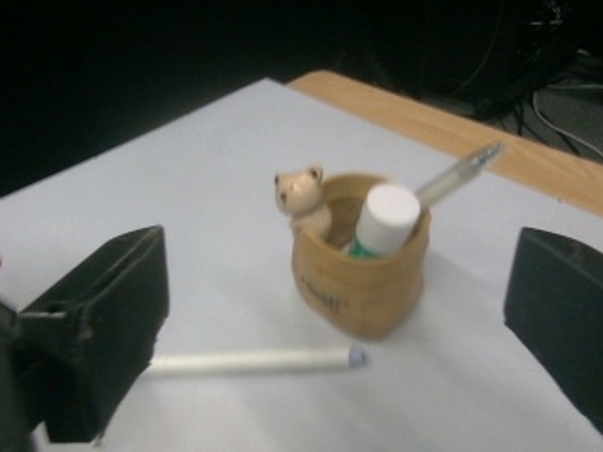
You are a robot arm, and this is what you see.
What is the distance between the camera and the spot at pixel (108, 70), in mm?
679 mm.
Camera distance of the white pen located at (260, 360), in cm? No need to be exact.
24 cm.
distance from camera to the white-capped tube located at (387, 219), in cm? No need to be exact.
19 cm.
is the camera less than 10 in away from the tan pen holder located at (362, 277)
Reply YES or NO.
YES.
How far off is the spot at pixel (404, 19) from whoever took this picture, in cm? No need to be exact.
138 cm.
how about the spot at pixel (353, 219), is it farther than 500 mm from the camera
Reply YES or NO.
NO.
